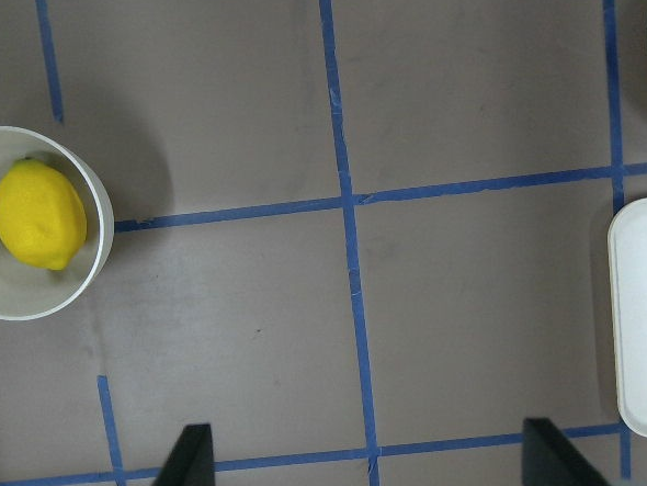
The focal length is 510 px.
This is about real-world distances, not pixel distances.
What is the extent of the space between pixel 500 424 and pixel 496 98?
0.979ft

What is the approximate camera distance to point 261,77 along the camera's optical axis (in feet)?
1.454

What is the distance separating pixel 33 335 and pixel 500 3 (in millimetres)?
514

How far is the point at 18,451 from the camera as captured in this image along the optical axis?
1.623ft

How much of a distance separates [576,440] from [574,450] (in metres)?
0.419

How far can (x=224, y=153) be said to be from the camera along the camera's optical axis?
45.3 cm

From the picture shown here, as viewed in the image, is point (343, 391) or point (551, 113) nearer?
point (551, 113)

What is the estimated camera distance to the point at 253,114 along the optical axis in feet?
1.468

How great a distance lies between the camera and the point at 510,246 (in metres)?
0.456

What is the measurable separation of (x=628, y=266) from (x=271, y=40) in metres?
0.372

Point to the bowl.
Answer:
(94, 260)

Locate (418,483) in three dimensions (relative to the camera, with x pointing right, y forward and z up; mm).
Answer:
(91, 487, -231)

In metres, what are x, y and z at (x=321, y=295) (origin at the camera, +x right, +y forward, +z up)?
(-0.001, 0.466, -0.048)

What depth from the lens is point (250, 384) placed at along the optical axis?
479 millimetres

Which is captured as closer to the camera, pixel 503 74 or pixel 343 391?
pixel 503 74

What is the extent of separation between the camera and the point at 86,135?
45.5cm

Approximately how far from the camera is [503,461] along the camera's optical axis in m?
0.482
